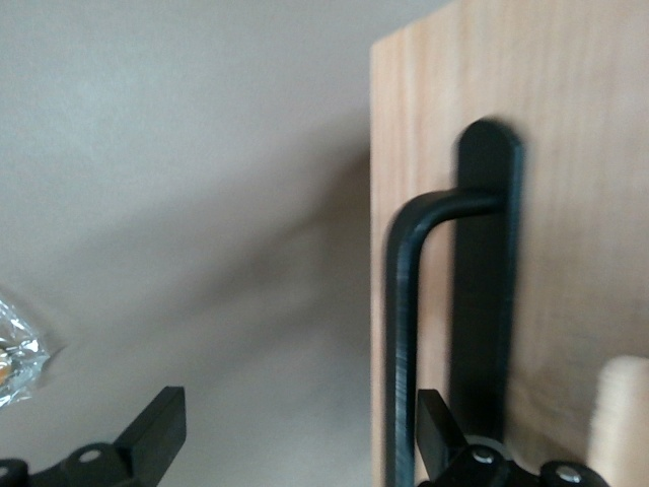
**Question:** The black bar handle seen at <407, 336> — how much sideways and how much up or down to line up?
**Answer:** Right by 39 mm and up by 28 mm.

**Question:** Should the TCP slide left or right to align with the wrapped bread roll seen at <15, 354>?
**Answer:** Left.

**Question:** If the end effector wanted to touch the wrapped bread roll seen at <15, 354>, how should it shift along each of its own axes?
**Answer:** Left by 220 mm, down by 48 mm and forward by 124 mm.

